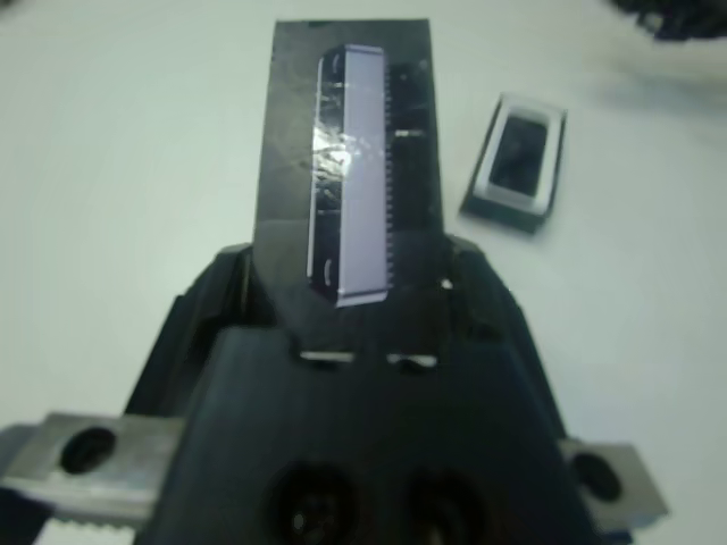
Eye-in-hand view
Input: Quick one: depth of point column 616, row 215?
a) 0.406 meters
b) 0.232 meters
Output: b
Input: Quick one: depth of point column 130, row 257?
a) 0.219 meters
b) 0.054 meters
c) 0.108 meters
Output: a
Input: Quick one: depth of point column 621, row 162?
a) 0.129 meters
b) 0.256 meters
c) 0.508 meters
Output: b
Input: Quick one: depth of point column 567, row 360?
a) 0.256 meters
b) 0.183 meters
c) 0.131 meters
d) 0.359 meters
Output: b
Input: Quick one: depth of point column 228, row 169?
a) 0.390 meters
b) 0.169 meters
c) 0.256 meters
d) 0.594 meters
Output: c
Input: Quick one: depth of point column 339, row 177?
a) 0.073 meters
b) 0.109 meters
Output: b
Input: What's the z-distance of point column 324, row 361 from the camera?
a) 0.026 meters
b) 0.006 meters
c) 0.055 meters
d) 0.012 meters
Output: c
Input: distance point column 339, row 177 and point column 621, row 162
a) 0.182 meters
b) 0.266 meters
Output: b
